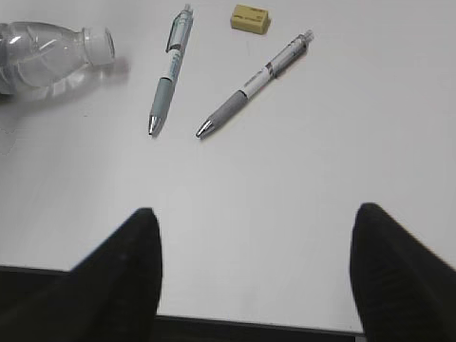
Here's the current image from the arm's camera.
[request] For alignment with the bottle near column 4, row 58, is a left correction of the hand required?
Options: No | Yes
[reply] Yes
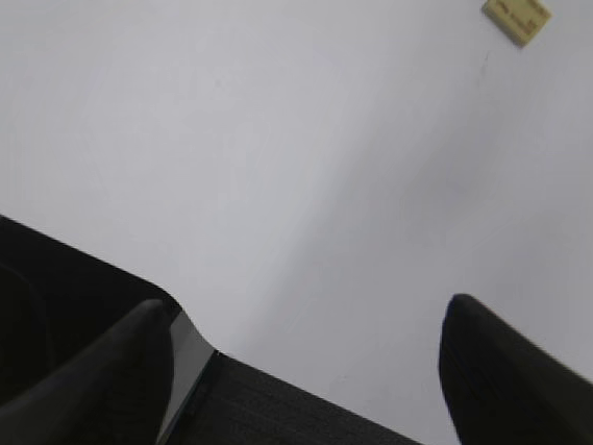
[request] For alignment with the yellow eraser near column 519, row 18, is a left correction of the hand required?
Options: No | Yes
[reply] No
